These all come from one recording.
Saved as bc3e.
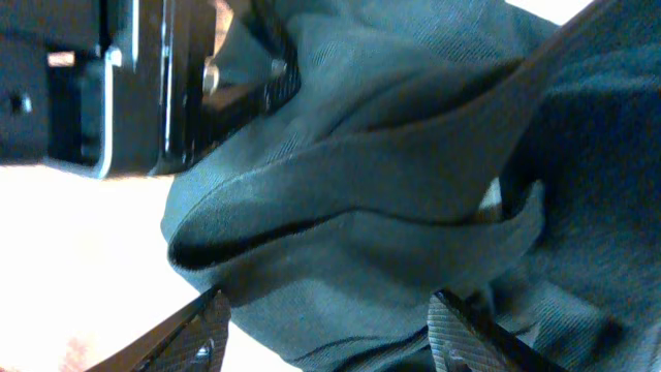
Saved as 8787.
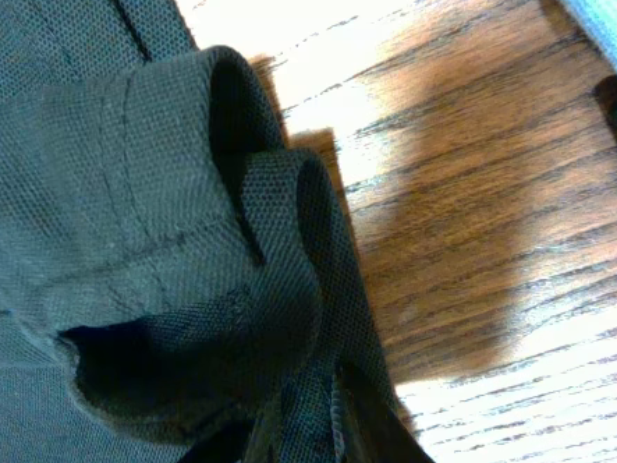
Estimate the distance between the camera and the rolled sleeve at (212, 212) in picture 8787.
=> around 2.7 inches
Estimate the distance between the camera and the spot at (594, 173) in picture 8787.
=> around 3.0 inches
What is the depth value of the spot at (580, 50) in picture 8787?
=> around 2.8 inches
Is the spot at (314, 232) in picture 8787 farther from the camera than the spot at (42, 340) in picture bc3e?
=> no
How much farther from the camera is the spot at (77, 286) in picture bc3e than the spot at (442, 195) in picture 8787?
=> 7.4 inches
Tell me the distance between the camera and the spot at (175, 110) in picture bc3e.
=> around 2.5 inches
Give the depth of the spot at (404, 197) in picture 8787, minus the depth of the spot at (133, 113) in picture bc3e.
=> 0.9 inches
